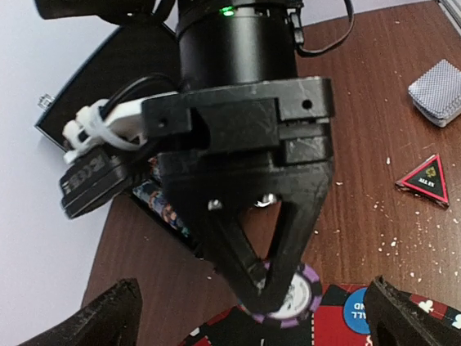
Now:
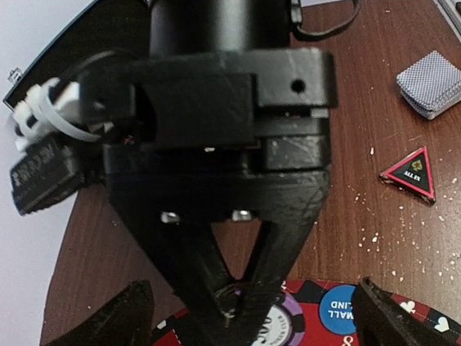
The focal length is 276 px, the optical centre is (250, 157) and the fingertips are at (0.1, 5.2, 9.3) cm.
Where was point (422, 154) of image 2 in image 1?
[435, 161]
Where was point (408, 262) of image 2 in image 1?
[425, 263]
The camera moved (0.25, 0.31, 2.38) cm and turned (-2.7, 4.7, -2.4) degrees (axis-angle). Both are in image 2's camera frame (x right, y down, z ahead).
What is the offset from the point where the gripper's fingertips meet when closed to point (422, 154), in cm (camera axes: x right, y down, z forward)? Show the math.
Same point in image 1: (435, 161)
Lens distortion: too large to triangulate
Estimated depth ≈ 26.3 cm
Right of the camera ≈ 18.9 cm
Down from the camera ≈ -0.4 cm
From the fingertips = (right, down, depth) - fingertips = (18.9, -0.4, 26.3) - (0.1, 5.2, 9.3) = (18.8, -5.6, 17.0) cm
Is that point where the fingertips would close? no
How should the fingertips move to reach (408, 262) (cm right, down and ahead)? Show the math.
Same point in image 1: (425, 263)
Lens distortion: too large to triangulate
Estimated depth ≈ 22.5 cm
Right of the camera ≈ 15.4 cm
Down from the camera ≈ 10.1 cm
From the fingertips = (right, down, depth) - fingertips = (15.4, 10.1, 22.5) - (0.1, 5.2, 9.3) = (15.3, 4.9, 13.2) cm
Is that point where the fingertips would close? no
